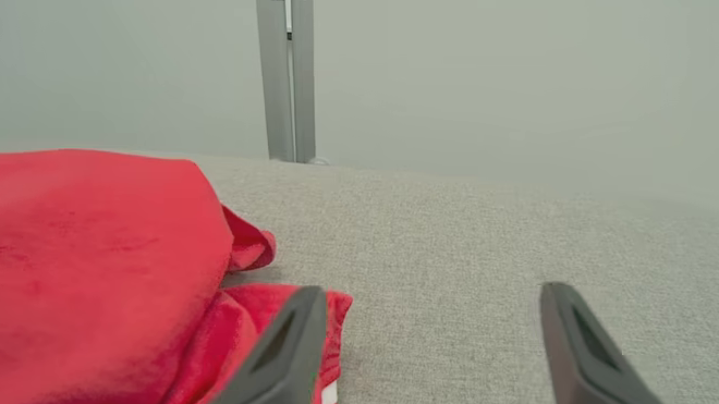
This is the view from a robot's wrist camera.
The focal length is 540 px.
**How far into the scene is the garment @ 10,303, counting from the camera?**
185 mm.

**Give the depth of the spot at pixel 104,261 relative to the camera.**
214 mm.

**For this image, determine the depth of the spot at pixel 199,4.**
777 mm.

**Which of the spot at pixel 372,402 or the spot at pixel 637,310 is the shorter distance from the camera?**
The spot at pixel 372,402.

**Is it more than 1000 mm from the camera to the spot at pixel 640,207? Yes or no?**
No.

